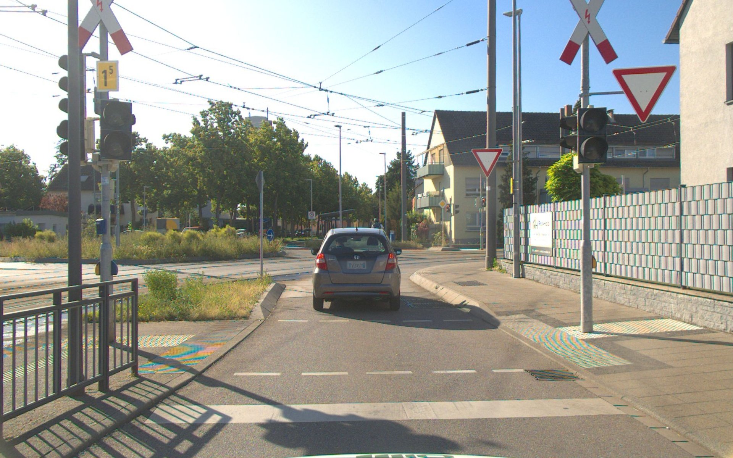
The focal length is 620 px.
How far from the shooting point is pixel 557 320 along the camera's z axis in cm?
989

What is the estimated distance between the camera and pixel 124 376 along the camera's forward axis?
21.2 ft

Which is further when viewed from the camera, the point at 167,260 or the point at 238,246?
the point at 238,246

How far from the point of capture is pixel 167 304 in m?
10.9

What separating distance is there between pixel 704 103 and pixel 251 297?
496 inches

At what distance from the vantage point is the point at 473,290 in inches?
545

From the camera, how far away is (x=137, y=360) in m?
6.30

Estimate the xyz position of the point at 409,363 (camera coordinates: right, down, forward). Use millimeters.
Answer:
(430, 1532, 7169)

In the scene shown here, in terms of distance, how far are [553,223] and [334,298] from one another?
20.2 ft

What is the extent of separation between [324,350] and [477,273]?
10.5 meters

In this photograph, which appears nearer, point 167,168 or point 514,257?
point 514,257

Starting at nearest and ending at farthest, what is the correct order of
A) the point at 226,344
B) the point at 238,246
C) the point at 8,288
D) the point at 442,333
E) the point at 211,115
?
the point at 226,344 < the point at 442,333 < the point at 8,288 < the point at 238,246 < the point at 211,115

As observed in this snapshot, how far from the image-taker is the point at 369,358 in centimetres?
748

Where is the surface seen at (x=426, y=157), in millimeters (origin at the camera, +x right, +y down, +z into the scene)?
(5380, -6441, 61245)

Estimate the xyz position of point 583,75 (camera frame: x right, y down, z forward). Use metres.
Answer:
(3.02, -2.05, 8.83)

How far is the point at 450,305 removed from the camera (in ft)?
41.7

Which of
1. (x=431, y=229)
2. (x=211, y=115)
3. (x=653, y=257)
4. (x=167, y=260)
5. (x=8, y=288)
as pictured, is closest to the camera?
(x=653, y=257)

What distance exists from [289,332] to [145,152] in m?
57.1

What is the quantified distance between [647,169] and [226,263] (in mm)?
42243

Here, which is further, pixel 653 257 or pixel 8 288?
pixel 8 288

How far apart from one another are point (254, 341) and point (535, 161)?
1878 inches

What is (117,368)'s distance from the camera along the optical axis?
6275 millimetres

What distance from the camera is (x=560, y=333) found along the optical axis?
881 cm
